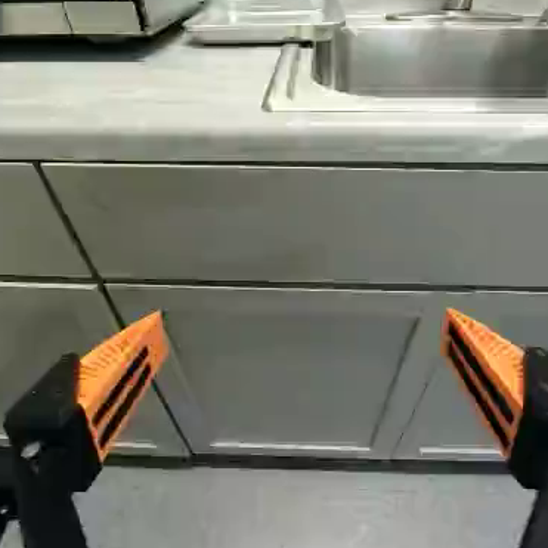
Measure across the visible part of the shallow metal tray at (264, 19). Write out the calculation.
Actual size: about 24.3 cm
Opposite edges: (186, 22), (343, 17)
Apparent size = sqrt((343 - 186)^2 + (22 - 17)^2) = 157 px
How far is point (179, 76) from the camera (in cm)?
40.1
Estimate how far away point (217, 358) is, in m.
0.51
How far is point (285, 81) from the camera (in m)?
0.38
